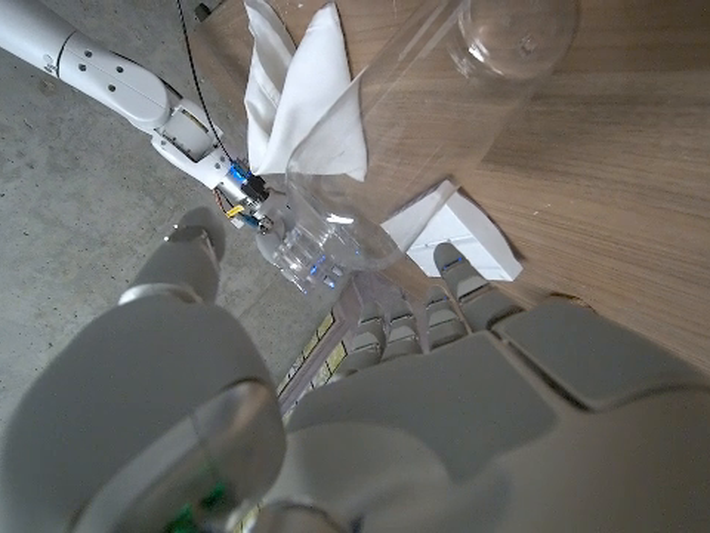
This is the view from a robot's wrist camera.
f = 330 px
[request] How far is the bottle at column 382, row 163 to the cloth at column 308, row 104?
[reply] I get 21.5cm.
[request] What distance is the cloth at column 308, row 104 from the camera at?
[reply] Approximately 32.8cm.
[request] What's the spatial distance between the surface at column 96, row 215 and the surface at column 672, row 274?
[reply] My estimate is 99.4cm.
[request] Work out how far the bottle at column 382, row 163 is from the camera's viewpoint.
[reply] The bottle at column 382, row 163 sits about 14.9cm away.
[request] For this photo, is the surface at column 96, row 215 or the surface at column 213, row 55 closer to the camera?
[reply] Going with the surface at column 213, row 55.
